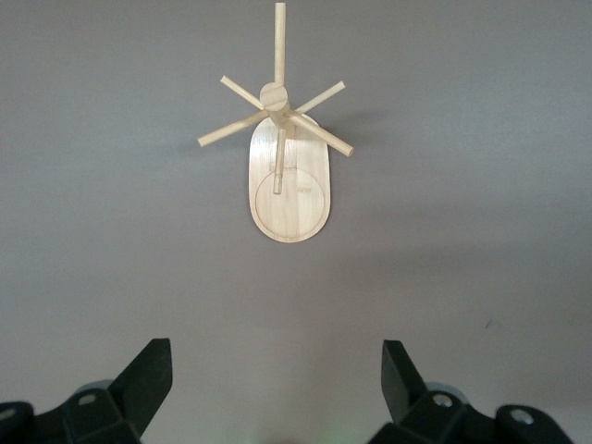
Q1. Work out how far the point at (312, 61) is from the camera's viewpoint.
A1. 58.6 cm

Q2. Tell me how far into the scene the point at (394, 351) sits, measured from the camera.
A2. 13.8 cm

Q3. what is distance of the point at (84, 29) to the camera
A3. 58.1 cm

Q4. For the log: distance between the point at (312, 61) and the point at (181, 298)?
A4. 47.0 cm

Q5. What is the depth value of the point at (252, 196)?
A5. 61.0 cm

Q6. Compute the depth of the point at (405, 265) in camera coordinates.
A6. 63.5 cm

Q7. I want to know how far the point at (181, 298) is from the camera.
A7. 65.1 cm

